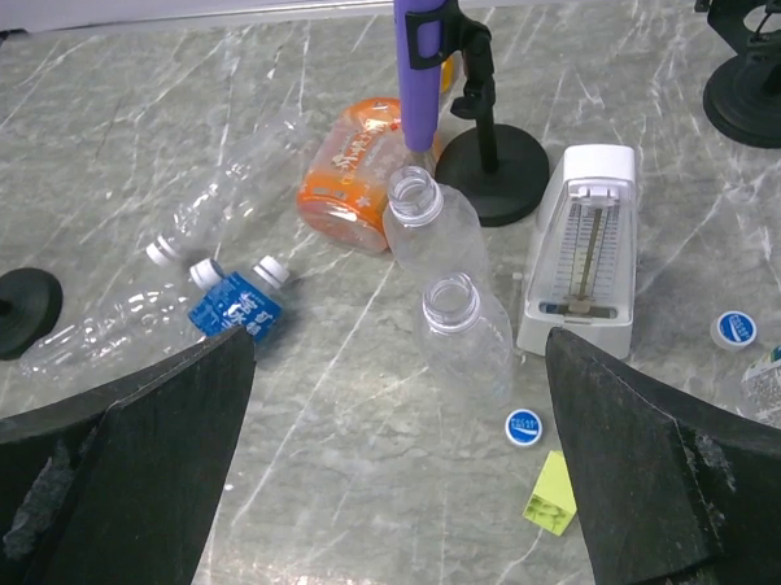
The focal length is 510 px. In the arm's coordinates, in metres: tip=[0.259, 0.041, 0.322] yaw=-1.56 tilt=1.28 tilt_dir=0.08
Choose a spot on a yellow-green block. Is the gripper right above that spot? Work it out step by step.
Yellow-green block: pixel (550, 507)
Spot straight below the gripper: (497, 432)
Error right in the image ≈ 0.039 m
Error up in the image ≈ -0.058 m
Image right, in the arm's axes = (cos(yaw), sin(yaw)) = (cos(-1.56), sin(-1.56)) = (0.011, -1.000)
Image up, in the arm's axes = (-sin(yaw), cos(yaw)) = (1.000, 0.011)
Move = error right * image right + error up * image up = 0.039 * (0.011, -1.000) + (-0.058) * (1.000, 0.011) = (-0.058, -0.040) m
Goal = tip + move = (0.259, 0.041) + (-0.058, -0.040) = (0.201, 0.001) m
Distance to move = sqrt((-0.058)^2 + (-0.040)^2) = 0.070 m
Lined up (within 0.02 m)? 0.070 >= 0.02, so no
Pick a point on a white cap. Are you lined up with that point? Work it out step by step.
White cap: pixel (206, 273)
Spot straight below the gripper: (497, 432)
Error right in the image ≈ -0.270 m
Error up in the image ≈ 0.150 m
Image right, in the arm's axes = (cos(yaw), sin(yaw)) = (cos(-1.56), sin(-1.56)) = (0.011, -1.000)
Image up, in the arm's axes = (-sin(yaw), cos(yaw)) = (1.000, 0.011)
Move = error right * image right + error up * image up = -0.270 * (0.011, -1.000) + 0.150 * (1.000, 0.011) = (0.147, 0.272) m
Goal = tip + move = (0.259, 0.041) + (0.147, 0.272) = (0.406, 0.313) m
Distance to move = sqrt(0.147^2 + 0.272^2) = 0.309 m
Lined up (within 0.02 m)? 0.309 >= 0.02, so no
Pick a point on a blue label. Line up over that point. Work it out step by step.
Blue label: pixel (232, 302)
Spot straight below the gripper: (497, 432)
Error right in the image ≈ -0.231 m
Error up in the image ≈ 0.112 m
Image right, in the arm's axes = (cos(yaw), sin(yaw)) = (cos(-1.56), sin(-1.56)) = (0.011, -1.000)
Image up, in the arm's axes = (-sin(yaw), cos(yaw)) = (1.000, 0.011)
Move = error right * image right + error up * image up = -0.231 * (0.011, -1.000) + 0.112 * (1.000, 0.011) = (0.109, 0.232) m
Goal = tip + move = (0.259, 0.041) + (0.109, 0.232) = (0.368, 0.273) m
Distance to move = sqrt(0.109^2 + 0.232^2) = 0.256 m
Lined up to begin with (within 0.02 m)? 0.256 >= 0.02, so no
